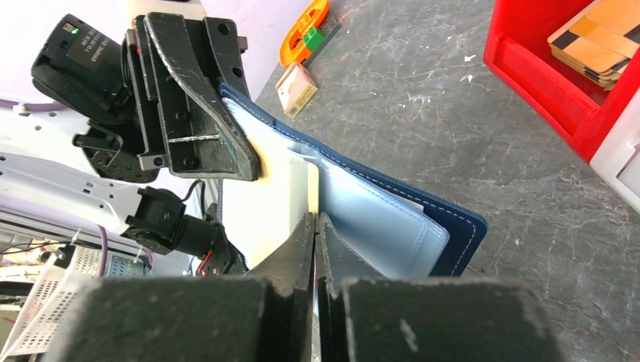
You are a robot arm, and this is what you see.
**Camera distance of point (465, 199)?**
From the look of it, point (465, 199) is 0.253 metres from the camera.

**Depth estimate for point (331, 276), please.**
The distance from the camera to point (331, 276) is 0.078 metres.

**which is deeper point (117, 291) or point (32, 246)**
Of the two, point (117, 291) and point (32, 246), the farther is point (32, 246).

